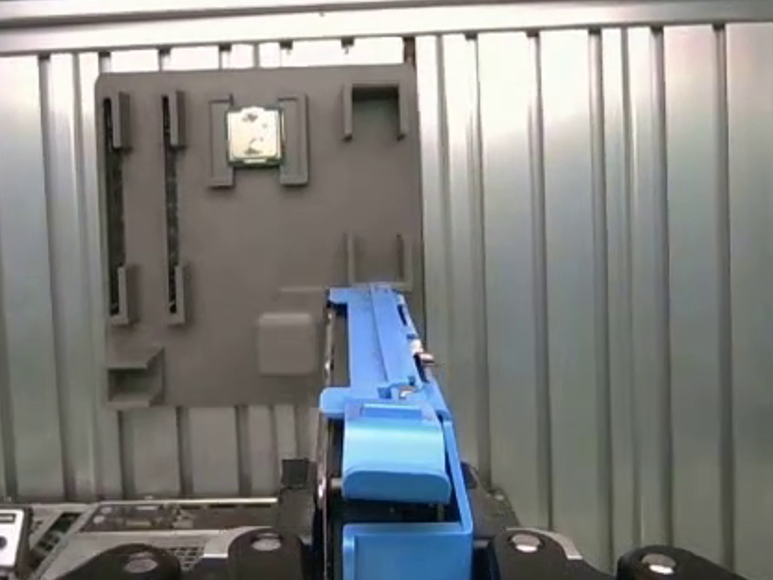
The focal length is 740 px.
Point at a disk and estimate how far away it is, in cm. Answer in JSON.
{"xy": [379, 375], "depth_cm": 16.3}
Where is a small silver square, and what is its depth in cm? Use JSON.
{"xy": [253, 132], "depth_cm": 46.1}
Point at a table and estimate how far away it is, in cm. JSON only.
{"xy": [673, 310], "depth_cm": 47.8}
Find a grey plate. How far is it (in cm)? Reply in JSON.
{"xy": [210, 275], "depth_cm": 47.8}
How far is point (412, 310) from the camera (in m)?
0.477
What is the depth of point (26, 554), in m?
0.367
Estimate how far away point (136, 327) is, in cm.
47.7
